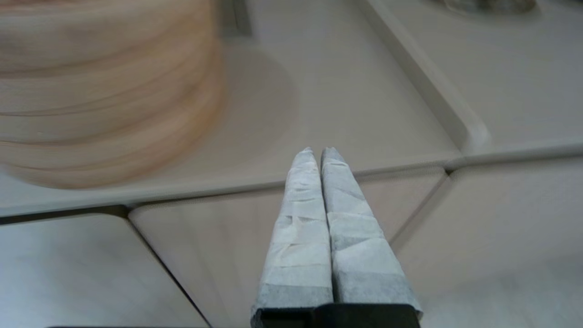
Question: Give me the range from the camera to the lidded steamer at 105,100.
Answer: 22.1 cm

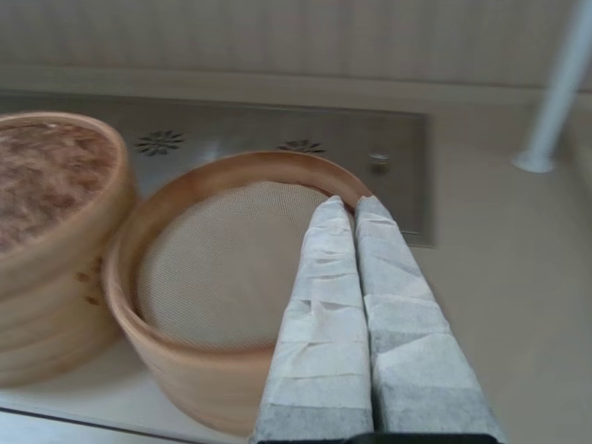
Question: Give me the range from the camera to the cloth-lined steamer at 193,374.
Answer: 34.6 cm

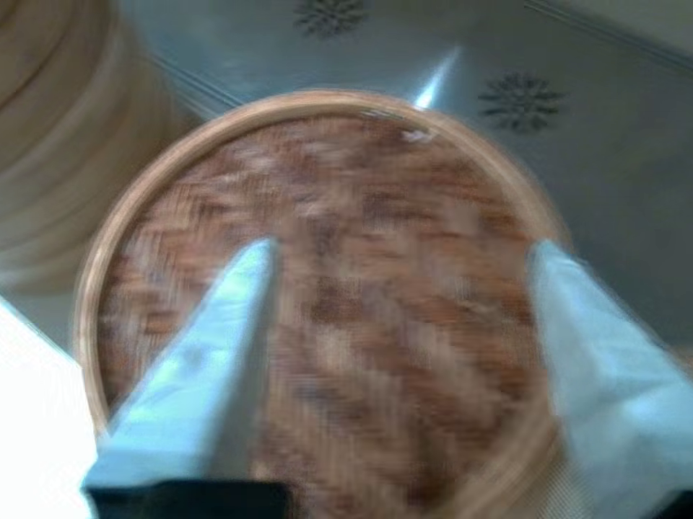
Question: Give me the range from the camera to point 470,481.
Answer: 22.1 cm

